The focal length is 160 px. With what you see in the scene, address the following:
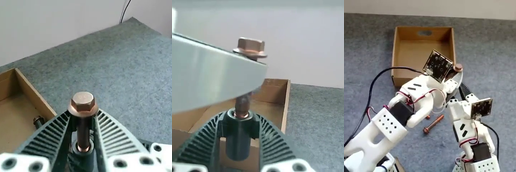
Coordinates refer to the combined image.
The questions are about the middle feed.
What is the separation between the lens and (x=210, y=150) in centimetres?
8.6

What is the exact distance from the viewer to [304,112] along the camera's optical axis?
1.187ft

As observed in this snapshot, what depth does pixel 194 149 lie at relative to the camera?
0.276 feet

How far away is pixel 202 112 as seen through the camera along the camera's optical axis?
34.3 cm

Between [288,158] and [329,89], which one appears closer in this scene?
[288,158]

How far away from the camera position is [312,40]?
1.330 feet

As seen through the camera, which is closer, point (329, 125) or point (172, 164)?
point (172, 164)

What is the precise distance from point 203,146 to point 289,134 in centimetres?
24.4

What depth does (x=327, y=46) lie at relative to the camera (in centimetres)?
40.4

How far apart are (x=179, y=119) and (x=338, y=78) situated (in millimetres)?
392

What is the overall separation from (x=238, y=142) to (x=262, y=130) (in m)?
0.022

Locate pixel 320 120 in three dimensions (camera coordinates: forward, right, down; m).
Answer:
(0.339, 0.131, 0.072)

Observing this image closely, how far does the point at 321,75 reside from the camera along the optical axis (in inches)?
17.51

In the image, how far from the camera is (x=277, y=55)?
1.484ft

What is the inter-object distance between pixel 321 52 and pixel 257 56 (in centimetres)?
37.4

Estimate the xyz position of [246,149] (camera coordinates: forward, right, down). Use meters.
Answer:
(0.118, -0.008, 0.047)

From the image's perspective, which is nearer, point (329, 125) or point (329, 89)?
point (329, 125)

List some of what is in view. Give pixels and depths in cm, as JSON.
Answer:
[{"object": "sleeve", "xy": [237, 143], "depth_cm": 11.3}]
